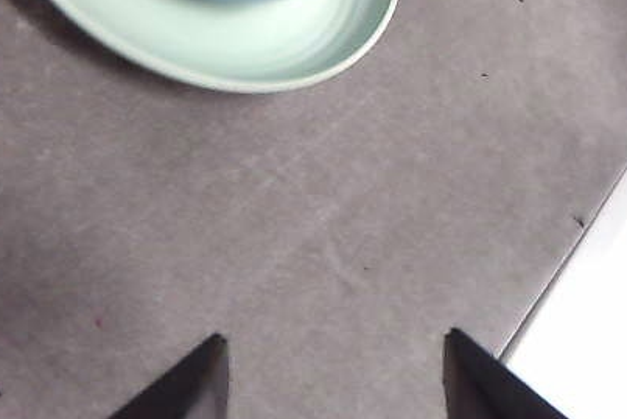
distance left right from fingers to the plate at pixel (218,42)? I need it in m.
Measured left/right from the fingertips, the plate at pixel (218,42) sits 0.062 meters to the left.
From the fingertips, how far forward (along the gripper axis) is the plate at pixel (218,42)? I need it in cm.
Measured along the approach axis, the fingertips are short of the plate at pixel (218,42) by 25.4 centimeters.
